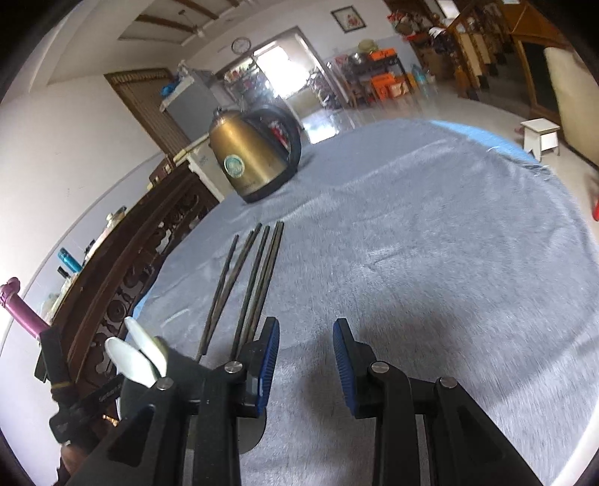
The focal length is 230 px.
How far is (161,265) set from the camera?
0.623 metres

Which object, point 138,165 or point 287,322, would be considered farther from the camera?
point 138,165

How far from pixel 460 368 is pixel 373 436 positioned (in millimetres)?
72

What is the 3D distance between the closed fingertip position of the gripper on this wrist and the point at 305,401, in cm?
7.4

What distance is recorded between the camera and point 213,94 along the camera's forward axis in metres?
2.082

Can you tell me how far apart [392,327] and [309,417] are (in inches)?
3.67

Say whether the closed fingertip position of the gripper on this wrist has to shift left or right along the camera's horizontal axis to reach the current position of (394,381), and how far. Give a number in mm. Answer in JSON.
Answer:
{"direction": "right", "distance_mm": 30}

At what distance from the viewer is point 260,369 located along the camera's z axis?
76mm

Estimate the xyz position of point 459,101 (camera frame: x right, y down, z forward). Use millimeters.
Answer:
(1828, -1897, 1703)

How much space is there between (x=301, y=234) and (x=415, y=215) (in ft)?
0.491

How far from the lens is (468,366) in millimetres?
109

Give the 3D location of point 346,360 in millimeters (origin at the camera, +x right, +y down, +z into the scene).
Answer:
(18, 39, 86)

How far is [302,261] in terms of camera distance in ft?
0.879

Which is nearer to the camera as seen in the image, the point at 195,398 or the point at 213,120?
the point at 195,398

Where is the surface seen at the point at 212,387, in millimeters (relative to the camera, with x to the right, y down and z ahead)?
(-30, 40, 63)

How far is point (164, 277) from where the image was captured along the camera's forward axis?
1.691 ft

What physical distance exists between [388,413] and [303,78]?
194.40 inches

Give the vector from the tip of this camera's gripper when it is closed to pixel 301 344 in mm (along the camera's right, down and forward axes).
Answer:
(-2, 34, 64)

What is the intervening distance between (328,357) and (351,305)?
0.049m

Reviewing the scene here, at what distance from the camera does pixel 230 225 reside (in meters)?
0.479

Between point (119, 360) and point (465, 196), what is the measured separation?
1.140 ft

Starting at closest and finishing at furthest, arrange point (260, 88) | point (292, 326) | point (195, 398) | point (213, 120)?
point (195, 398), point (292, 326), point (213, 120), point (260, 88)

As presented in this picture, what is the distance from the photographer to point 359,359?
0.084 m

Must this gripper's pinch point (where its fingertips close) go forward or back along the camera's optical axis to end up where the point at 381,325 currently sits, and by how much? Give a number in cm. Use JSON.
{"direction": "forward", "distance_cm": 3.7}

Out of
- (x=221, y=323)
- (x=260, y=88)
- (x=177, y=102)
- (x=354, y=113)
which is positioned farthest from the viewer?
(x=260, y=88)

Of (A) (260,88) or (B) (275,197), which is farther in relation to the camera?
(A) (260,88)

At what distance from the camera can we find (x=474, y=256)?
15.3 centimetres
